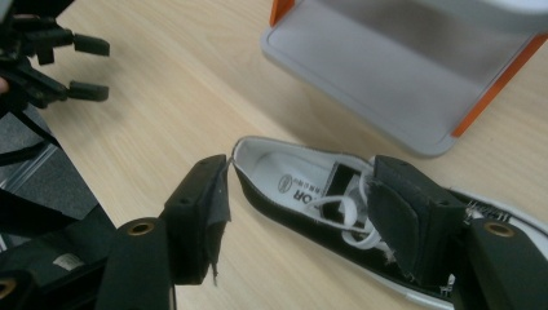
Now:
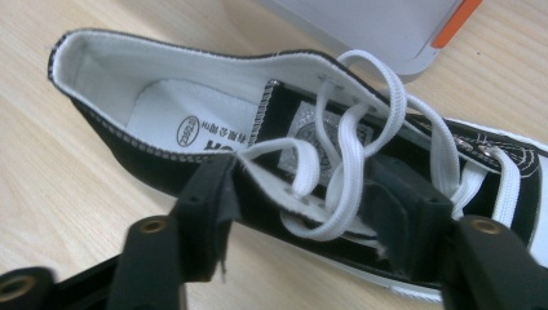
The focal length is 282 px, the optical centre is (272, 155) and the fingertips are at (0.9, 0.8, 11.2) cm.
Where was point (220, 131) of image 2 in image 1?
[304, 185]
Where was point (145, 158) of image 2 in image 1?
[261, 200]
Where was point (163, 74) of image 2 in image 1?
[274, 150]
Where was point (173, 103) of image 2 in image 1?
[277, 166]
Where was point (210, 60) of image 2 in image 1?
[304, 150]
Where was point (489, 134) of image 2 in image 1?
[478, 202]
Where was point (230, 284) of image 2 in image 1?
[302, 281]
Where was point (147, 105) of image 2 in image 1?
[263, 166]
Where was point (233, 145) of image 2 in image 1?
[311, 194]
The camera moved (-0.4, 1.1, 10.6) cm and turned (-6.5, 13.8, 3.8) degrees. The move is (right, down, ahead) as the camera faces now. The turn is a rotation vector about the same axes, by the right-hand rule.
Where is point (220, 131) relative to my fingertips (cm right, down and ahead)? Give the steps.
Same point in image 1: (304, 185)
Lens distortion: small
With the camera's turn undone = (304, 185) rotated by (6.5, -13.8, -3.8) degrees = (237, 153)
Shift in y = 153 - 131 = 22 px
Pixels from centre = 153 - 155 = -2 px
Depth = (focal length * move down - pixels from centre * move ahead) / shift = (282 * 1.1 - (-2) * 10.6) / 22 = (310.2 - (-21.2)) / 22 = 331.4 / 22 = 15.1 cm
Right of the camera = (x - centre x) * depth / focal length = (220 - 272) * 15.1 / 282 = -2.8 cm
Down from the camera = (y - centre y) * depth / focal length = (131 - 155) * 15.1 / 282 = -1.3 cm
From the fingertips = (right, down, depth) - fingertips = (-2.8, -1.3, 15.1) - (0.9, 0.8, 11.2) = (-3.7, -2.1, 3.9) cm
Between the fingers? no
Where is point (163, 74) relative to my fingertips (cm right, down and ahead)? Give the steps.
Same point in image 1: (274, 150)
Lens distortion: small
With the camera's turn undone = (274, 150) rotated by (6.5, -13.8, -3.8) degrees = (203, 119)
Shift in y = 119 - 74 = 45 px
Pixels from centre = 119 - 155 = -36 px
Depth = (focal length * move down - pixels from centre * move ahead) / shift = (282 * 1.1 - (-36) * 10.6) / 45 = (310.2 - (-381.6)) / 45 = 691.8 / 45 = 15.4 cm
Right of the camera = (x - centre x) * depth / focal length = (163 - 272) * 15.4 / 282 = -6.0 cm
Down from the camera = (y - centre y) * depth / focal length = (74 - 155) * 15.4 / 282 = -4.4 cm
From the fingertips = (right, down, depth) - fingertips = (-6.0, -4.4, 15.4) - (0.9, 0.8, 11.2) = (-6.9, -5.2, 4.2) cm
Between the fingers? no
